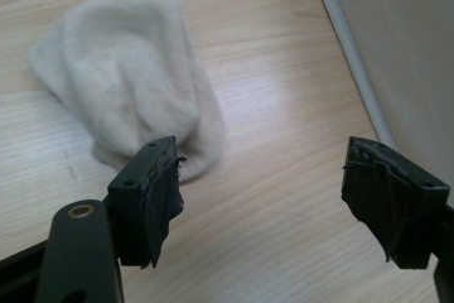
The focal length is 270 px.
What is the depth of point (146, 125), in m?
0.12
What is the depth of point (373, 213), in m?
0.09
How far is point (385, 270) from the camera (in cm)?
18.4
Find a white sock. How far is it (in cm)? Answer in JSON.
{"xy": [128, 95], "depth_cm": 12.5}
